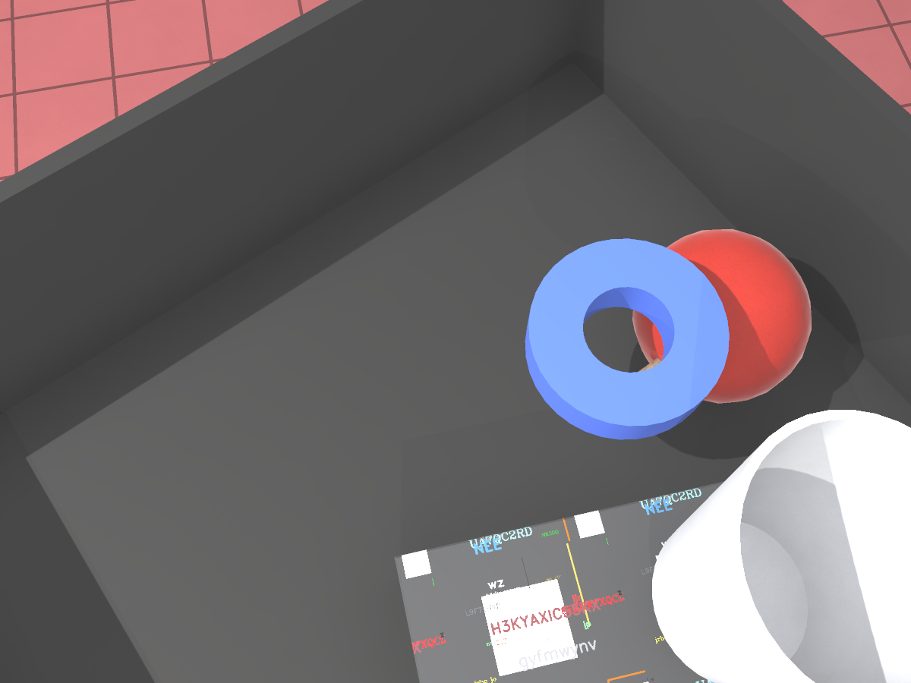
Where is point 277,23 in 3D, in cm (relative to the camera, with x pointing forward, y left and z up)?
(50.1, 9.3, 16.6)

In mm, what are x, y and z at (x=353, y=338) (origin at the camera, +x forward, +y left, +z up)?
(426, 45, 2)

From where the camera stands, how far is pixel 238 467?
0.402m

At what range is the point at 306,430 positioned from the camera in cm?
40.8

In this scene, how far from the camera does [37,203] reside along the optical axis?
32.9cm

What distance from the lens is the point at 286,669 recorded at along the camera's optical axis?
37.0 centimetres

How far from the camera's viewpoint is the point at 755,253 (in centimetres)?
36.4

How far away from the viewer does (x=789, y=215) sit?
407mm

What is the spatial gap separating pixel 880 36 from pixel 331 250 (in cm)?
30.4

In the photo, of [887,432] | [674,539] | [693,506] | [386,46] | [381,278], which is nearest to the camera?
[887,432]

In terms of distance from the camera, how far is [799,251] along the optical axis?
41.6cm

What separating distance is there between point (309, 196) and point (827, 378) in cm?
24.2

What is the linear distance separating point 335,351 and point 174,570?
0.113 meters

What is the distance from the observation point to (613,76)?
46.2 centimetres

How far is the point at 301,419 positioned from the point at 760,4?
24.4 centimetres

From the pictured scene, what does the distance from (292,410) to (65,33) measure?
248 mm

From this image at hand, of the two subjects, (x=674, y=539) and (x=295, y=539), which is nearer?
(x=674, y=539)

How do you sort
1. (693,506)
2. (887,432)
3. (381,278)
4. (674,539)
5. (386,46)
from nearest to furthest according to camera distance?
(887,432) < (674,539) < (693,506) < (386,46) < (381,278)

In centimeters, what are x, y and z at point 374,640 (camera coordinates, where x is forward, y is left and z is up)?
(37.4, 3.2, -11.7)

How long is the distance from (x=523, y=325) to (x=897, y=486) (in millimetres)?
178

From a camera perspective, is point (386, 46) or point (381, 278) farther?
point (381, 278)

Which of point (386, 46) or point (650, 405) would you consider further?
point (386, 46)

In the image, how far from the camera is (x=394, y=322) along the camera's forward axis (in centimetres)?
42.9
